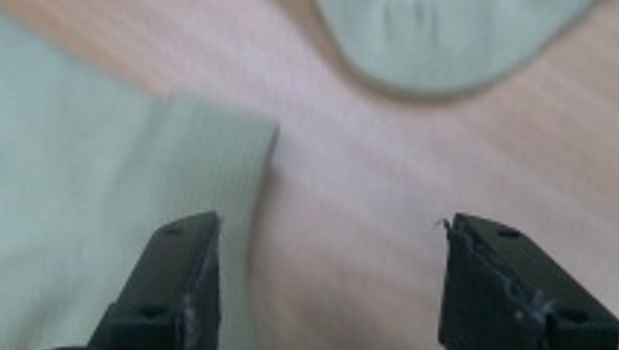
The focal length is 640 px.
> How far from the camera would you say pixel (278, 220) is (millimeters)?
138 millimeters
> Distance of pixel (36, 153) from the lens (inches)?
5.7 inches
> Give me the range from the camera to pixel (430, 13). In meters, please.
0.162 meters
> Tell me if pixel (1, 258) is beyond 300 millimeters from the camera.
No
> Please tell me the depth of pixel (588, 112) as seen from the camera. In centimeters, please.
15.0 centimeters
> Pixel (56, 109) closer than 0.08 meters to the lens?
No
